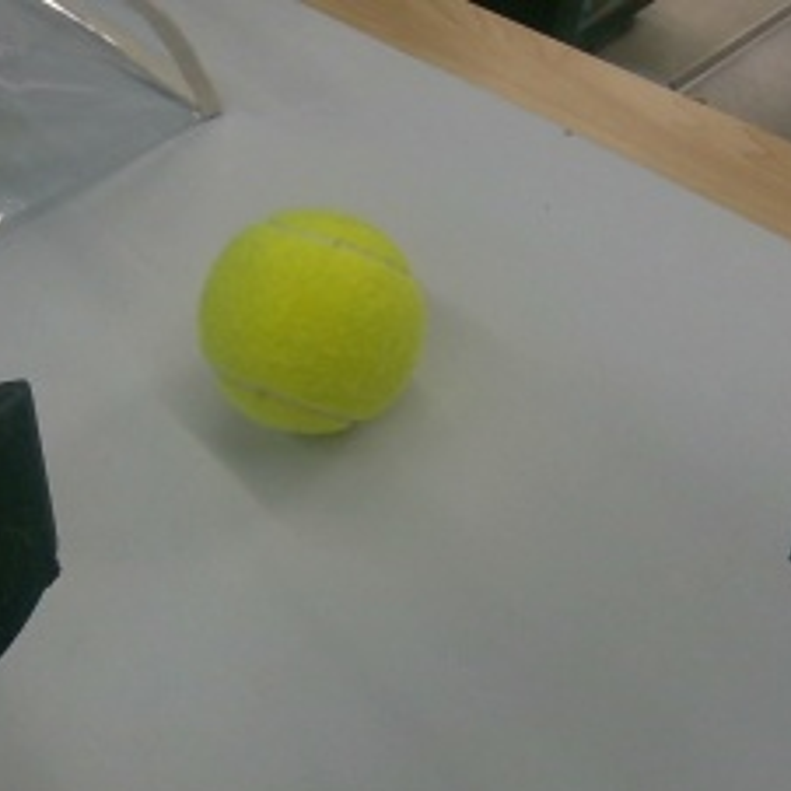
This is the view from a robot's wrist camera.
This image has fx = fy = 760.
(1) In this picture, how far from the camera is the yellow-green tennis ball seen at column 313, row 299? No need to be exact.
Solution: approximately 8 in
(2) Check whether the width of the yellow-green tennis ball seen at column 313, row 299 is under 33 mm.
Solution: nope
